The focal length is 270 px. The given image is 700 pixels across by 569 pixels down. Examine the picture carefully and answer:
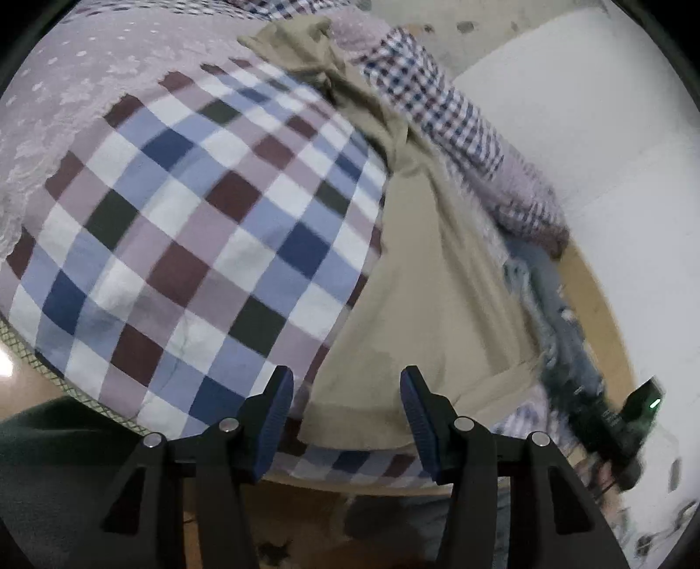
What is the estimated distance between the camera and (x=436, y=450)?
2.72 inches

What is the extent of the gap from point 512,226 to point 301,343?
124.5 cm

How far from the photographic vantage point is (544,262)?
3.310 feet

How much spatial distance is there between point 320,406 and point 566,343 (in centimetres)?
95.5

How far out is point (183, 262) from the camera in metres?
0.10

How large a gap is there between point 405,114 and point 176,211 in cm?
86.3

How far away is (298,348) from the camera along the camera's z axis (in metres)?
0.13

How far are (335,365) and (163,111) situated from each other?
7.41 inches

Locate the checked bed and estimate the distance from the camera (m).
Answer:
[184, 228], 0.107 m

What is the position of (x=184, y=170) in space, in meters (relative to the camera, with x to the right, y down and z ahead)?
(-0.084, -0.070, 0.110)

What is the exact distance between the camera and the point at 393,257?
19.3 centimetres

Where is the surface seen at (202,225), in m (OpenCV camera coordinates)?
(-0.068, -0.038, 0.113)

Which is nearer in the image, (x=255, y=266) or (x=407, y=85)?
(x=255, y=266)

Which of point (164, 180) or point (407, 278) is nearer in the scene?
point (164, 180)

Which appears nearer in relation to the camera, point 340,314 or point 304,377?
point 304,377

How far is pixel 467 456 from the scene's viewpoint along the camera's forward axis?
0.197ft

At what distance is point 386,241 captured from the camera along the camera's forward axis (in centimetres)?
19.5

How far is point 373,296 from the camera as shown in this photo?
0.17 metres
